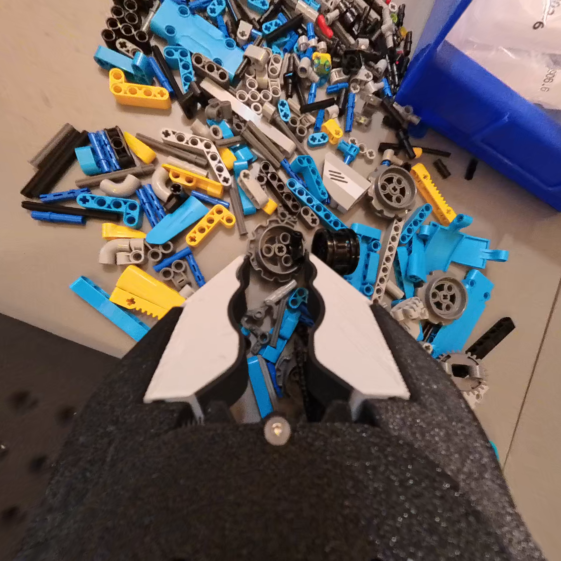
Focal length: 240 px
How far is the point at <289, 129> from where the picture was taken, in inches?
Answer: roughly 6 inches
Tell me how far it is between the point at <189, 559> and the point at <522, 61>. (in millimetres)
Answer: roughly 278 millimetres
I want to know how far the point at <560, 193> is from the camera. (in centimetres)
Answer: roughly 18 centimetres
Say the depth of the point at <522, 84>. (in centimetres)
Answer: roughly 15 centimetres
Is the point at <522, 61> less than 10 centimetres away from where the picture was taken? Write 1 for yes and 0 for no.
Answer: 0
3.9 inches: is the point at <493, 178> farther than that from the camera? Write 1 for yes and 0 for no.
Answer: 1
